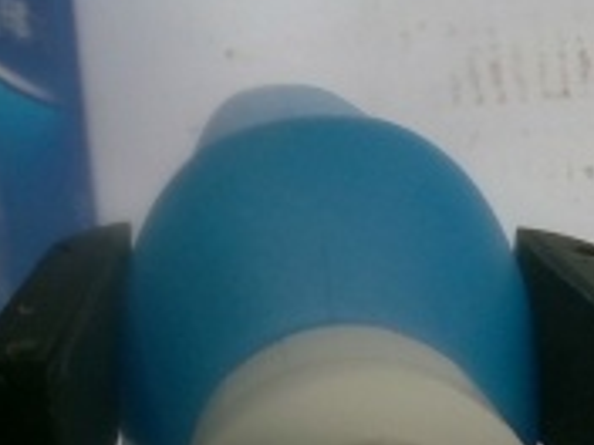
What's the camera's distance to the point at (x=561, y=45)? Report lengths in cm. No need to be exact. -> It's roughly 37 cm from the lens.
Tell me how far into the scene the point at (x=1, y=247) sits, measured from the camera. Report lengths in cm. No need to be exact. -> It's 24 cm away.
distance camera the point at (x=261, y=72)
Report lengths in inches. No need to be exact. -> Looks like 14 in.
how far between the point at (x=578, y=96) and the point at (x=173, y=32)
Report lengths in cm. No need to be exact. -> Around 20 cm.
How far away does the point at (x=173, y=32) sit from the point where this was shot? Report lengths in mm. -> Around 364 mm.
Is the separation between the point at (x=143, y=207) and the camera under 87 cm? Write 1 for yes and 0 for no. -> 1
